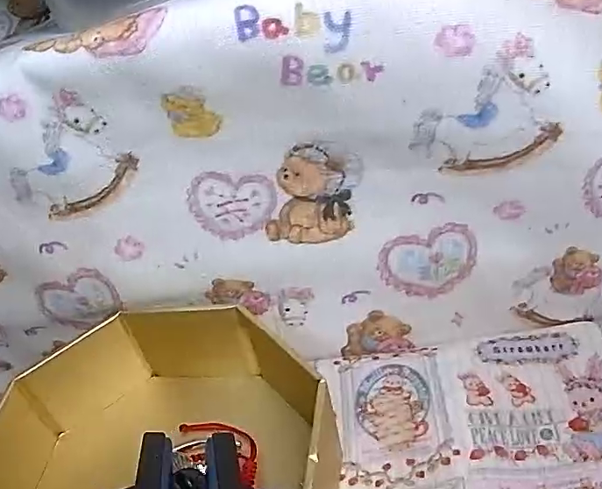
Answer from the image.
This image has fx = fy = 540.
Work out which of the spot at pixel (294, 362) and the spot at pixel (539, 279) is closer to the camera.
the spot at pixel (294, 362)
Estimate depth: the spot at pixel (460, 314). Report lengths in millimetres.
201 millimetres
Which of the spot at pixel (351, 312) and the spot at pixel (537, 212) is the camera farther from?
the spot at pixel (351, 312)
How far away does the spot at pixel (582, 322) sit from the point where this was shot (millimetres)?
201 millimetres
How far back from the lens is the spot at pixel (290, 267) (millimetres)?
187 millimetres
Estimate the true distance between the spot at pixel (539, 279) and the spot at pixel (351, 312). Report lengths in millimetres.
74 millimetres
